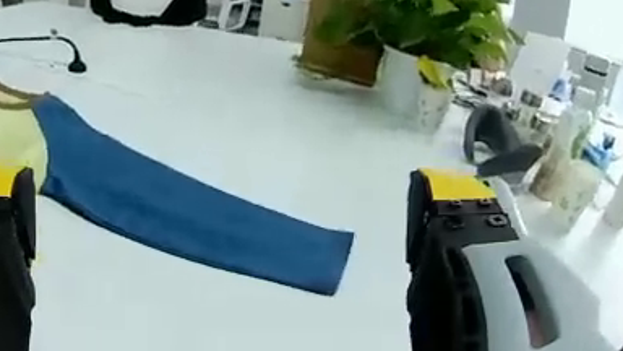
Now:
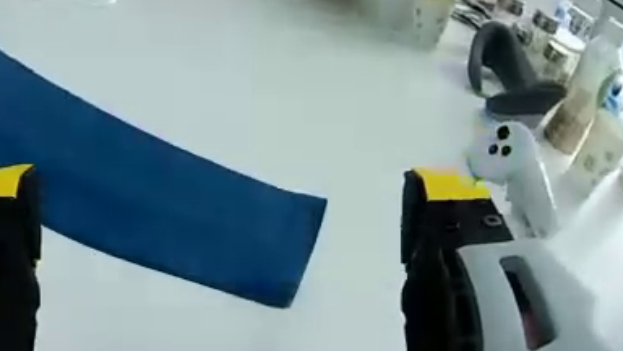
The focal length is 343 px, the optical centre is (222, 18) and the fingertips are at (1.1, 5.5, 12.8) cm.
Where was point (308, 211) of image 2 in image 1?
[339, 241]
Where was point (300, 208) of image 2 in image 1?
[333, 240]
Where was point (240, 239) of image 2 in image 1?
[293, 258]
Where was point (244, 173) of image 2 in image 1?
[290, 215]
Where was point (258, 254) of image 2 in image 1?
[306, 268]
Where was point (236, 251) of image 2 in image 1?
[291, 266]
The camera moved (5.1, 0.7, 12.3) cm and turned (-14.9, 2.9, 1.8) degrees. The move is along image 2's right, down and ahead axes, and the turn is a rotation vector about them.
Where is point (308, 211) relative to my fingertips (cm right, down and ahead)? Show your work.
Match in image 1: (339, 241)
Lens distortion: too large to triangulate
Estimated depth ≈ 20.2 cm
Right of the camera ≈ 5.9 cm
Down from the camera ≈ 13.2 cm
Offset = (right, down, depth) - fingertips = (5.9, 13.2, 20.2) - (1.1, 5.5, 12.8) = (4.8, 7.7, 7.4) cm
Between the fingers? no
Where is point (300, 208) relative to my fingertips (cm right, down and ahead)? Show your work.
Match in image 1: (333, 240)
Lens distortion: too large to triangulate
Estimated depth ≈ 20.4 cm
Right of the camera ≈ 5.4 cm
Down from the camera ≈ 13.1 cm
Offset = (right, down, depth) - fingertips = (5.4, 13.1, 20.4) - (1.1, 5.5, 12.8) = (4.3, 7.6, 7.6) cm
Between the fingers? no
